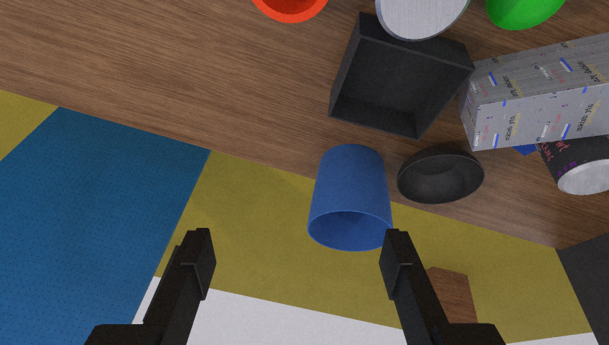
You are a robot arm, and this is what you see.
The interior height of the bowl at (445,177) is 0.046 meters.
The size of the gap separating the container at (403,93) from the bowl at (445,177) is 0.047 meters.
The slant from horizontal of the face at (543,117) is 0°.
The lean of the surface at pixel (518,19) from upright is 60°.
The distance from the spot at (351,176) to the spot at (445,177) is 0.203 meters.
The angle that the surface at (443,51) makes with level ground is 90°.
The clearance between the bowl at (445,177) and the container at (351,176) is 0.015 meters.
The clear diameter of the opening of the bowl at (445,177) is 0.132 meters.
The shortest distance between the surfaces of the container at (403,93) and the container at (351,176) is 0.083 meters.
